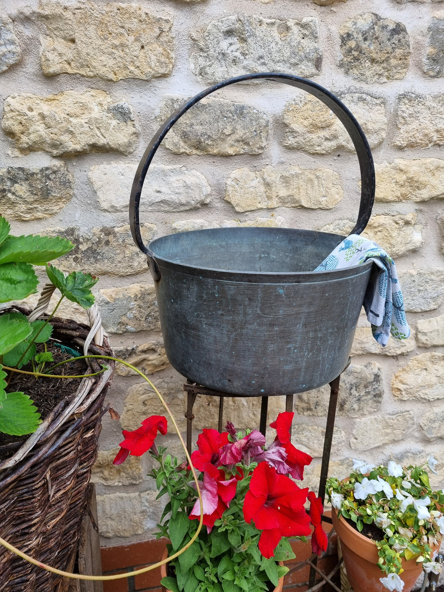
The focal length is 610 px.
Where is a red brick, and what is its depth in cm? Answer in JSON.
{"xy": [132, 554], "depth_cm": 110.5}
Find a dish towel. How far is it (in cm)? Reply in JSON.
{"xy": [377, 288], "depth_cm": 80.3}
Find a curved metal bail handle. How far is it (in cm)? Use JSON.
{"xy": [273, 77], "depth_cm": 77.5}
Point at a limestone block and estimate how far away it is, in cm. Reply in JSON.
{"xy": [256, 47], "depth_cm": 96.8}
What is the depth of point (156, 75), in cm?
94.4
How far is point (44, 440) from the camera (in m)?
0.59
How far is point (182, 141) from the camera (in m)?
0.98
